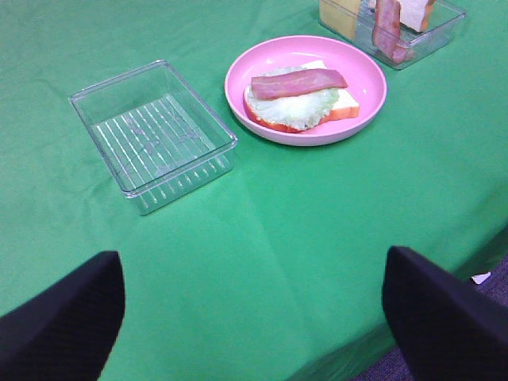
tool tip to the bacon strip at [298, 82] along axis - 16.6 inches
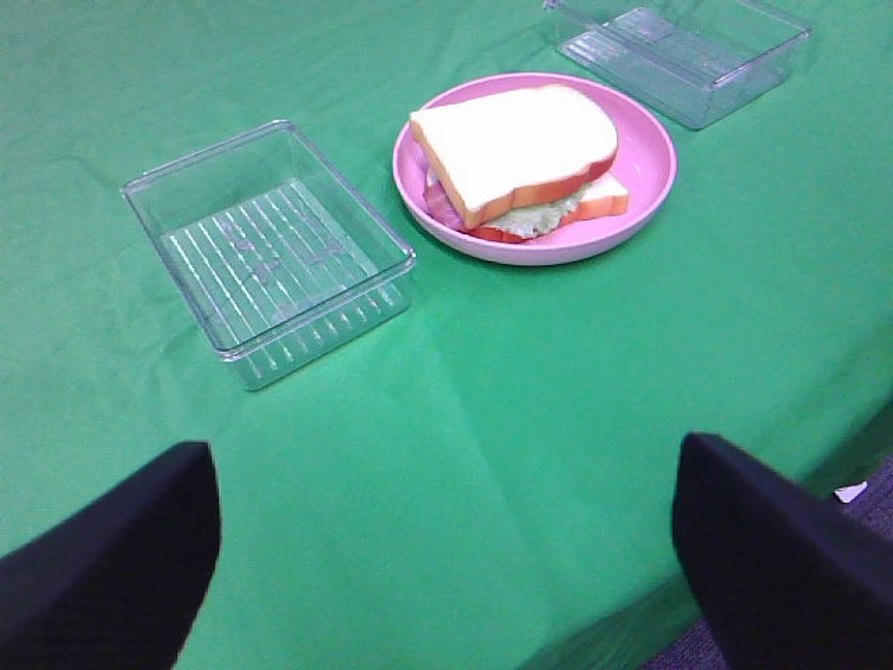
tool tip to the bread slice at [522, 147] along axis - 15.5 inches
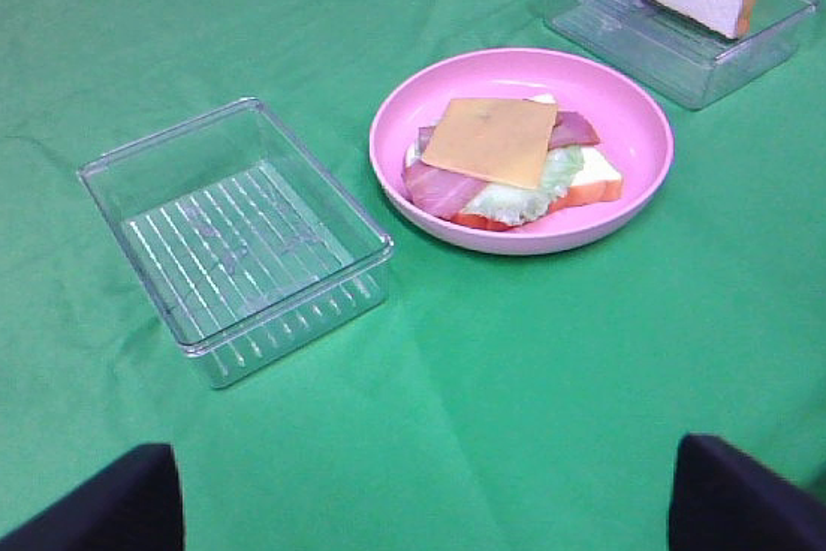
tool tip to the cheese at [488, 138] along axis - 16.4 inches
